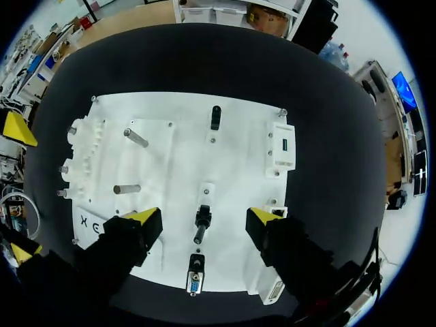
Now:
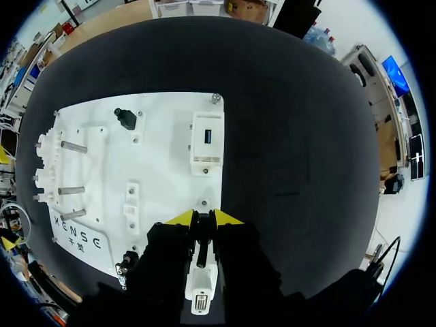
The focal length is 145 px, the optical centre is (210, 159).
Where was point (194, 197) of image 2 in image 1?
[265, 196]
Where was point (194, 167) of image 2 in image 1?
[268, 170]
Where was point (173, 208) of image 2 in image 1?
[247, 207]
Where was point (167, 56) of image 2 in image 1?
[229, 64]
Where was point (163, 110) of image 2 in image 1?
[237, 116]
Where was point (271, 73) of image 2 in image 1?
[313, 95]
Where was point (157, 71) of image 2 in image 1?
[222, 76]
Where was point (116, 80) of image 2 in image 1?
[175, 75]
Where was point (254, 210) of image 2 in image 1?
[304, 208]
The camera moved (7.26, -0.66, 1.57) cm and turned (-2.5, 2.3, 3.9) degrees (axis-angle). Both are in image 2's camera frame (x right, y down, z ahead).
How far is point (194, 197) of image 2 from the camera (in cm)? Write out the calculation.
In image 1: (265, 196)
Lens distortion: too large to triangulate
Depth ≈ 13.4 cm
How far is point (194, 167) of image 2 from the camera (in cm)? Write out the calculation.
In image 1: (268, 170)
Lens distortion: small
With the camera's turn undone = (268, 170) rotated by (2.5, -2.3, -3.9) degrees = (262, 160)
Disparity in x = 262 - 194 = 68 px
Pixels from centre = 262 - 210 = 52 px
Depth = (focal length * move right - pixels from centre * move ahead) / disparity = (145 * 7.26 - 52 * 1.57) / 68 = (1052.7 - 81.64) / 68 = 971.06 / 68 = 14.3 cm
